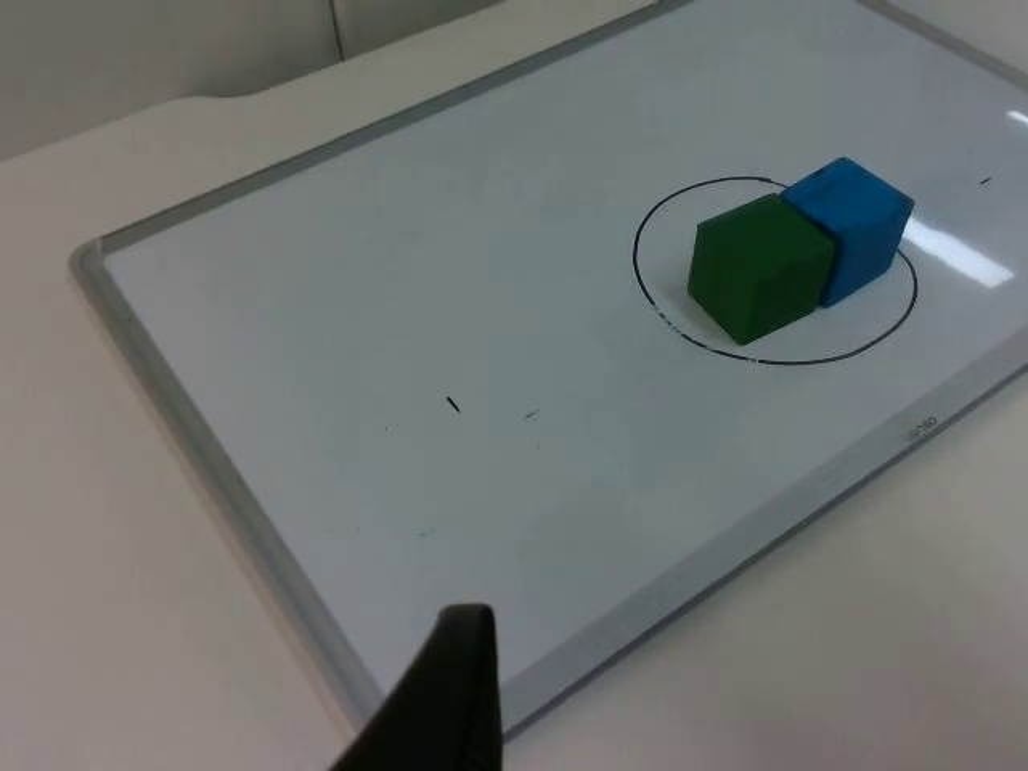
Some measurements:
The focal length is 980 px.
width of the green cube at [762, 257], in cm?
7.2 cm

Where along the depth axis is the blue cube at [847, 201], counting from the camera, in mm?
515 mm

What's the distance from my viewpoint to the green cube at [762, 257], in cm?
49.1 cm

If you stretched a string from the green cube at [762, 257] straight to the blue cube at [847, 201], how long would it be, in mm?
63 mm

